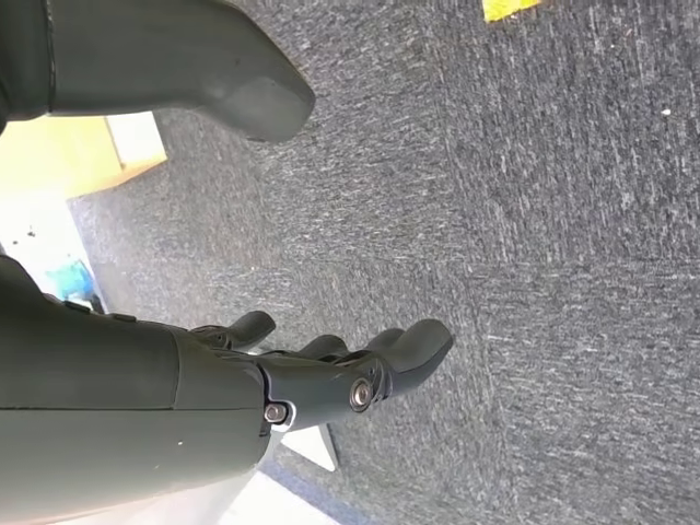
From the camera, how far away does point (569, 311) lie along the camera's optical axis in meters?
0.699

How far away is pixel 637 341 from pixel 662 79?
12.87 inches

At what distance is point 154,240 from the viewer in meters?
1.782

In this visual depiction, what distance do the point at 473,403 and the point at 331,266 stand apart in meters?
0.405

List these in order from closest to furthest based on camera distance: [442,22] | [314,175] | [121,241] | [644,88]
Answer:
[644,88], [442,22], [314,175], [121,241]

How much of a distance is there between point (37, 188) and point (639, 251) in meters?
1.492

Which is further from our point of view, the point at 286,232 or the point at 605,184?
the point at 286,232

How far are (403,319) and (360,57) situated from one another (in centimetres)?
49.5

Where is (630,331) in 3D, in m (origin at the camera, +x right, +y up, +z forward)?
(0.371, -0.093, 0.647)

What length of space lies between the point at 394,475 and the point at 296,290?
517mm

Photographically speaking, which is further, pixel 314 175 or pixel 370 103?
pixel 314 175

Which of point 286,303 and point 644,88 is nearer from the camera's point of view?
point 644,88

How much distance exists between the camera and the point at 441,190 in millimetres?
780

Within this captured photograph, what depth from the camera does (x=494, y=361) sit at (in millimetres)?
827

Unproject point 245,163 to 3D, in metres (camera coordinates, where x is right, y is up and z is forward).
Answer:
(-0.260, 0.245, 1.157)

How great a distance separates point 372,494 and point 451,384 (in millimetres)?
542

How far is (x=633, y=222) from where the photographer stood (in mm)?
597

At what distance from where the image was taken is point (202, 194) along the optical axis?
1.365m

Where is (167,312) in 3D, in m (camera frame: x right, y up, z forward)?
(-0.783, -0.214, 1.967)

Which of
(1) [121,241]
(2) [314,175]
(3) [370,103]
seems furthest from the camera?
(1) [121,241]

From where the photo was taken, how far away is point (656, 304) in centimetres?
61.3

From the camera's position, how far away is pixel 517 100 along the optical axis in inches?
25.24

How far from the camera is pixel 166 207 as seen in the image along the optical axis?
1.587 metres
